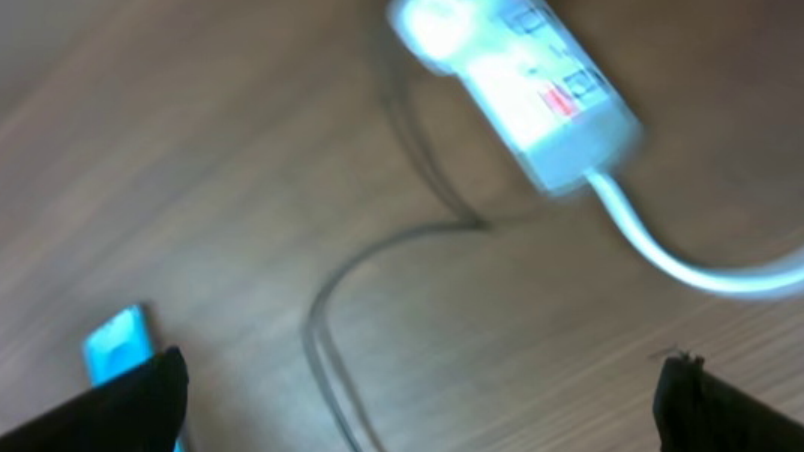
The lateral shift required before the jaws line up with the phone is 25 cm to the left.
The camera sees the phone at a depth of 40 cm.
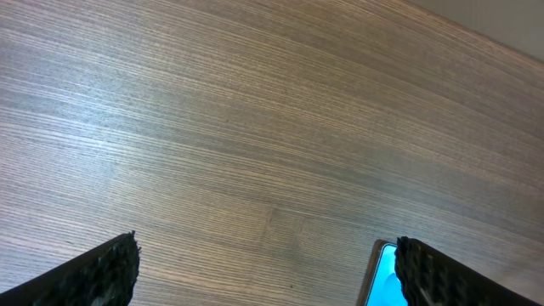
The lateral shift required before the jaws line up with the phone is 13 cm to the right.
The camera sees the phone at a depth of 31 cm.
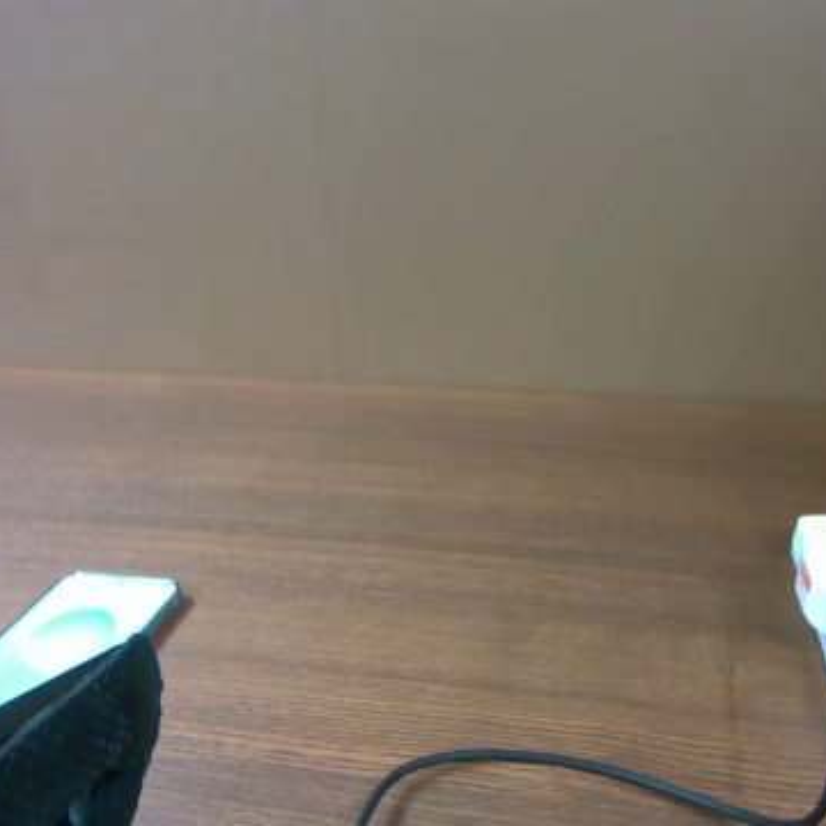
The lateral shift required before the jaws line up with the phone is 22 cm to the left.
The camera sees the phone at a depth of 37 cm.
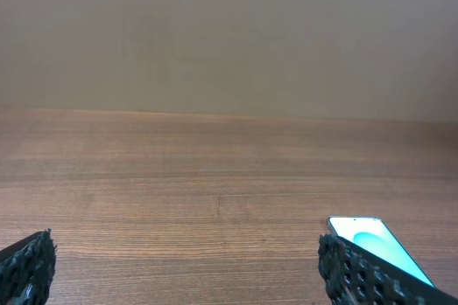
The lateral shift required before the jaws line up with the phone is 21 cm to the right.
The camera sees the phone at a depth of 34 cm.
